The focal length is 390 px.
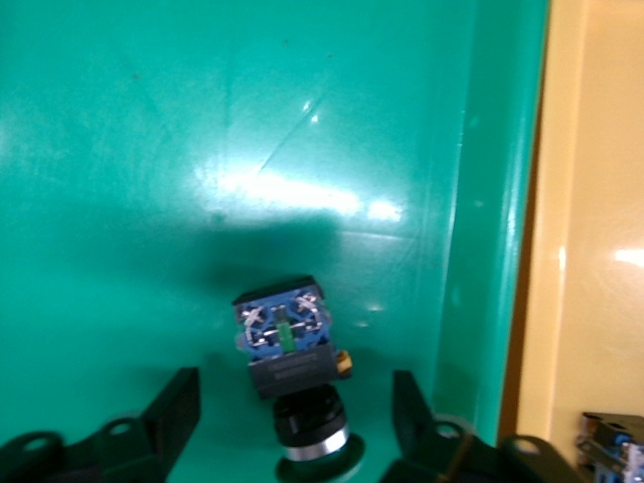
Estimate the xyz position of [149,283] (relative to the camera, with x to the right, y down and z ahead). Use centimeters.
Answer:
(-7.7, 1.8, 17.0)

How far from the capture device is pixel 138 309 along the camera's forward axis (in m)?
0.17

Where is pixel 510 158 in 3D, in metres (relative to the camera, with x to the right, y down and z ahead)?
(0.076, -0.035, 0.159)

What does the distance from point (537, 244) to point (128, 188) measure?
0.17 metres

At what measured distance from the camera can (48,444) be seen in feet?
0.33

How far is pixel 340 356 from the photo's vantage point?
0.16 m

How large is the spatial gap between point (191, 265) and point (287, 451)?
3.40 inches

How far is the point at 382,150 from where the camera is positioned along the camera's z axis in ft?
0.58

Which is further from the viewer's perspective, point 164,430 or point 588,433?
point 588,433

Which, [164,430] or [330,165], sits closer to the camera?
[164,430]

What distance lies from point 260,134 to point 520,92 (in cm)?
11.0

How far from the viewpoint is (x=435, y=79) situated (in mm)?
176

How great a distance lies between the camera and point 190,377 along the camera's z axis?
0.14 metres

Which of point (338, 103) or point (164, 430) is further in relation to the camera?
point (338, 103)

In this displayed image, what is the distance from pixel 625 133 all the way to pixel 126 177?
0.762 ft

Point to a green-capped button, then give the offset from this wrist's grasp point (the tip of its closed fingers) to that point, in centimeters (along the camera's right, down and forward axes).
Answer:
(292, 367), offset (-0.1, -1.2, -1.6)

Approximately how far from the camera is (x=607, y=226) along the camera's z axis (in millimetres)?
187

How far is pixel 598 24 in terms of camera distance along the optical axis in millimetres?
183
